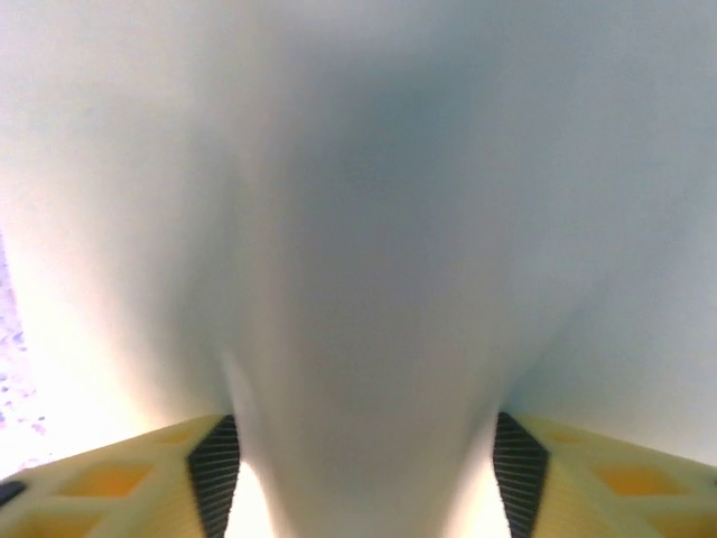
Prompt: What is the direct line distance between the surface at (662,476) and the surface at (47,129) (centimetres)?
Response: 11.2 cm

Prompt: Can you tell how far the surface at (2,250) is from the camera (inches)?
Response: 3.2 in

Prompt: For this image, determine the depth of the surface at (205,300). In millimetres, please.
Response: 84 mm

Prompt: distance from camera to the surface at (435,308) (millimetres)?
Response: 83 mm

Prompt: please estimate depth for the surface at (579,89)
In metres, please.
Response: 0.068 m

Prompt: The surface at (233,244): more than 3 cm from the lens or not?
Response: yep

